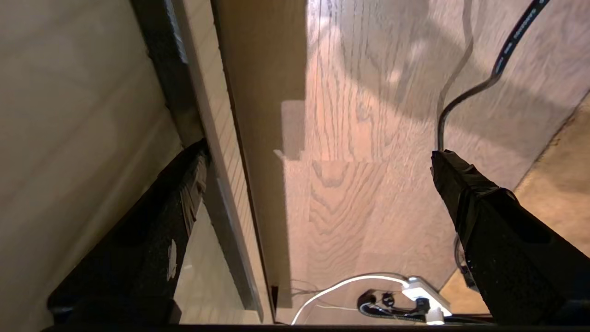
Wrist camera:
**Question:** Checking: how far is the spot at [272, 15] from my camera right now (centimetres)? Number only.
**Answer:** 34.3

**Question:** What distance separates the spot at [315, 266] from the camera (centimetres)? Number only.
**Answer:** 80.1

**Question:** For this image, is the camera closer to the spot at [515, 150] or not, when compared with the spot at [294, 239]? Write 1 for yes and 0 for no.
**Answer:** 1

